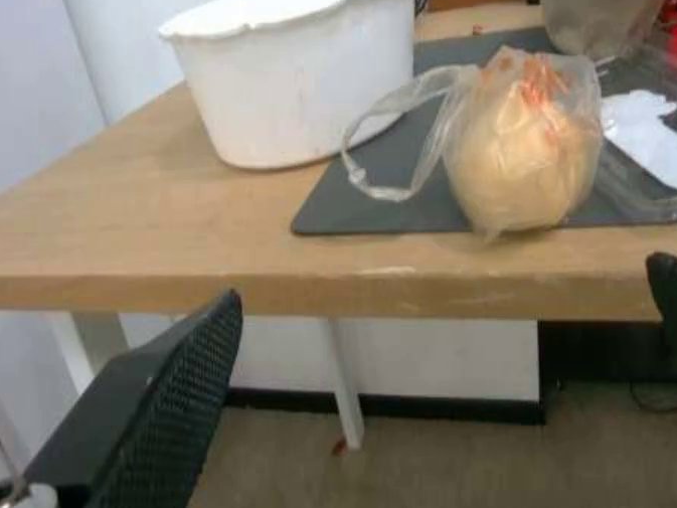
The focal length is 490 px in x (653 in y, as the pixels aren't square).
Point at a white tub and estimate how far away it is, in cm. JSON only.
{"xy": [285, 57], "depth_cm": 34.9}
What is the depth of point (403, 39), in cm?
40.3
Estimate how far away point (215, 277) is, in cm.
30.0
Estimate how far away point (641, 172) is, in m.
0.286
